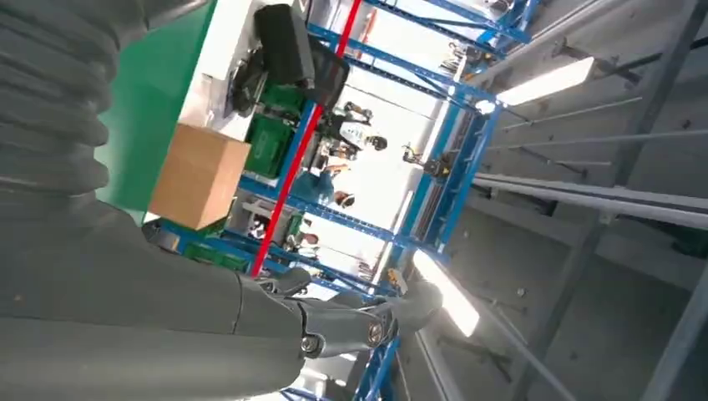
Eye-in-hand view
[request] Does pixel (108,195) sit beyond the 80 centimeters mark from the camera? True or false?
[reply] False.
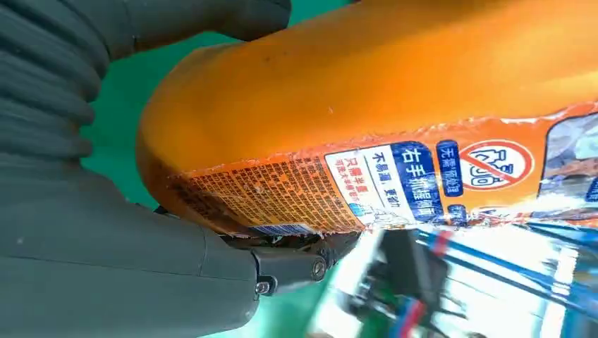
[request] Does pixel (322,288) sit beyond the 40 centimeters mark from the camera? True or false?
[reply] True.
